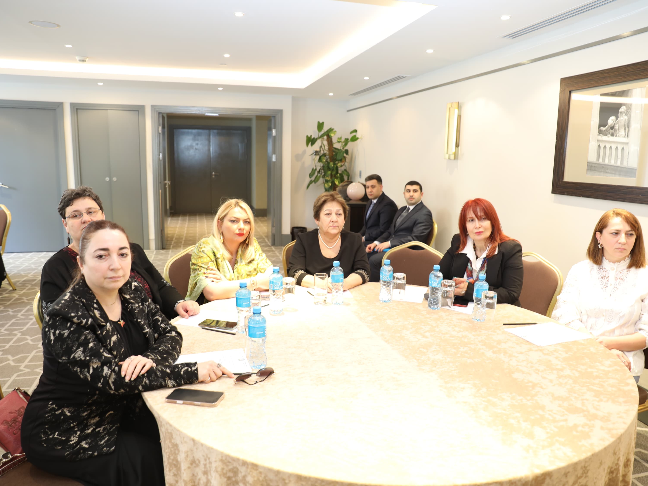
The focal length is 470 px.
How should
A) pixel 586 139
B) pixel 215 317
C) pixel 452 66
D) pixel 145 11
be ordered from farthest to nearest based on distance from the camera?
pixel 452 66, pixel 145 11, pixel 586 139, pixel 215 317

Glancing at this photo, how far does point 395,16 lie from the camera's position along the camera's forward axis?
423 centimetres

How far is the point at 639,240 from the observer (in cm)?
253

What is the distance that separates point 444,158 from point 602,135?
233cm

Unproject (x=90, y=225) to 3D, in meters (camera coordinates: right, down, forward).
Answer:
(-0.91, -0.07, 1.84)

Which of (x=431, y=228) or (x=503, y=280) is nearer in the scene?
(x=503, y=280)

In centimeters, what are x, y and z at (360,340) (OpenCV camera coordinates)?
(16, 44, 214)

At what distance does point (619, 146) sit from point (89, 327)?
3.51 metres

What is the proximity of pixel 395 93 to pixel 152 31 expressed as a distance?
3.44 metres

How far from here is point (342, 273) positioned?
2918mm

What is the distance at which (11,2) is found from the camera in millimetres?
4159

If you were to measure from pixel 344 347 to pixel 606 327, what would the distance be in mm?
1568

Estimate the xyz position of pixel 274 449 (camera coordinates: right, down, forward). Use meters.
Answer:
(-0.14, 0.57, 1.31)

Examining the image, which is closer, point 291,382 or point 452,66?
point 291,382

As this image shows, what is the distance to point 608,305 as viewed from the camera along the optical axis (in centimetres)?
256

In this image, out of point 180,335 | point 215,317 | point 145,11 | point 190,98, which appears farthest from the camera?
point 190,98

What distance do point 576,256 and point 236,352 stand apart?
3.01 m

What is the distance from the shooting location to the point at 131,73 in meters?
7.41

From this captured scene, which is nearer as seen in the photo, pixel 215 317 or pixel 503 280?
pixel 215 317

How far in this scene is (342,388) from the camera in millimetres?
1663

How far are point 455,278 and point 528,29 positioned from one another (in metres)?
2.39

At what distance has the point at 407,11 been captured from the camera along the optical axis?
3.95m

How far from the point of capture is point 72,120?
8.06 m
